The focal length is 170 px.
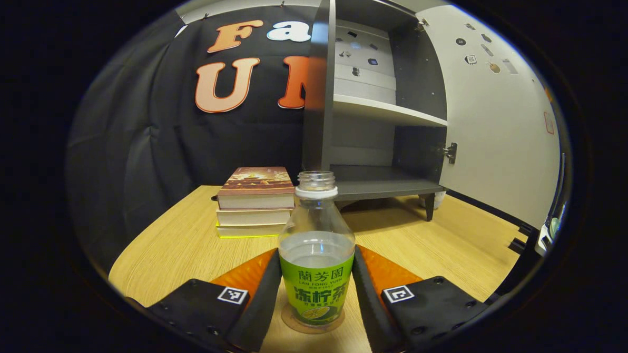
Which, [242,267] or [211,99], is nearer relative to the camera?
[242,267]

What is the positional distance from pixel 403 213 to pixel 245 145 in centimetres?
70.5

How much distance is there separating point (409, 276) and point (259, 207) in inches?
13.14

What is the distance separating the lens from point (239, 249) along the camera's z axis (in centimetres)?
31.3

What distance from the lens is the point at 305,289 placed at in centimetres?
10.4

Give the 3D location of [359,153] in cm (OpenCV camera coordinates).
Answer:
(16.9, -9.7, 60.3)

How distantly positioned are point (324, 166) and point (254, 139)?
49.9 centimetres

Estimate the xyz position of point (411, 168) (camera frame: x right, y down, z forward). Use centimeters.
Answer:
(34.2, -3.2, 52.4)

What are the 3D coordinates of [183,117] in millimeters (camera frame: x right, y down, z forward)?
(-657, -334, 603)

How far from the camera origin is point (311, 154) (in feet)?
1.414

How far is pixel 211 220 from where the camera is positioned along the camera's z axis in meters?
0.410

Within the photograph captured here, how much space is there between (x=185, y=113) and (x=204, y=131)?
17.2 cm

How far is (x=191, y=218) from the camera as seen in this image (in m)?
0.392

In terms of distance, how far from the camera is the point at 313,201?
119 millimetres

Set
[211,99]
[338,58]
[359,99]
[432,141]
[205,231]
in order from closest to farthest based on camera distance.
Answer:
1. [359,99]
2. [205,231]
3. [432,141]
4. [338,58]
5. [211,99]

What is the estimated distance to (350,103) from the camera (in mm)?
297

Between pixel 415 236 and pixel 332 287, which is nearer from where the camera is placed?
pixel 332 287

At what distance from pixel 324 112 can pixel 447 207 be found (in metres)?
0.643

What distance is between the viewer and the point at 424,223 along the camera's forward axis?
0.424 meters

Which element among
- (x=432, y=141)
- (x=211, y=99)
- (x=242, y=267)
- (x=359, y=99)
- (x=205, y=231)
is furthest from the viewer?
(x=211, y=99)

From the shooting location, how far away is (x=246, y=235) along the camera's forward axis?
359 mm

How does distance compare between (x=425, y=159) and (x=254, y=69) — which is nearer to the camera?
(x=425, y=159)

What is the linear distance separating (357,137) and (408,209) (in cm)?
35.1
